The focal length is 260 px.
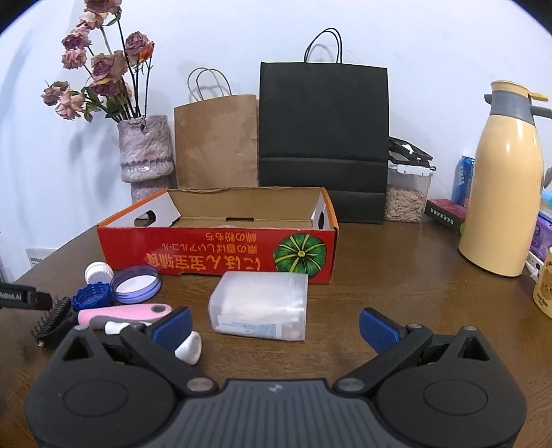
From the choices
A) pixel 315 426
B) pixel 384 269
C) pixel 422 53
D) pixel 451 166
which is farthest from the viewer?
pixel 451 166

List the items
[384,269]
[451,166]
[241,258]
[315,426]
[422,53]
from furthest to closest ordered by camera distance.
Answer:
1. [451,166]
2. [422,53]
3. [384,269]
4. [241,258]
5. [315,426]

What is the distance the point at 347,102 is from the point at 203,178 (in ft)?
1.150

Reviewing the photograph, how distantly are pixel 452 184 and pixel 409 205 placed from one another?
8.62 inches

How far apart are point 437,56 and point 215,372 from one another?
793 millimetres

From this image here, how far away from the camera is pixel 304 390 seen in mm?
54

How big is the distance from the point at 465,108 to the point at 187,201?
748mm

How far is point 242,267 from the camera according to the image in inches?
12.06

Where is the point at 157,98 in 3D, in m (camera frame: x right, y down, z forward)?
(-0.315, -0.396, 0.538)

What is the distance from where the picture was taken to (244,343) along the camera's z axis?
0.220m

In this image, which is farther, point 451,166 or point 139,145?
point 451,166

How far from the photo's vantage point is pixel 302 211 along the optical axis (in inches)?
19.77

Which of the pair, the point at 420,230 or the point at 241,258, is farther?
the point at 420,230

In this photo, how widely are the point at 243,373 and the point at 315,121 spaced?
44.2 centimetres

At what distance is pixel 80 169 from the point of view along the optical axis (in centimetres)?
63.3

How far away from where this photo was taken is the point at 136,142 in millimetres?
468

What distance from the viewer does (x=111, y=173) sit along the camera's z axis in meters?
0.635

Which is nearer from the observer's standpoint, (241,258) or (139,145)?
(241,258)

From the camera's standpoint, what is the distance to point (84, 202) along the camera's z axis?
684 millimetres

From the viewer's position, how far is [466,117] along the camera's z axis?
479 mm

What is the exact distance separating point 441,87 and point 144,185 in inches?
30.59

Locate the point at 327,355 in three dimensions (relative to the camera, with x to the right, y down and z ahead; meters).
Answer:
(0.044, 0.092, 0.206)

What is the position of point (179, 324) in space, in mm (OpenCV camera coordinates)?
(-46, 36, 111)
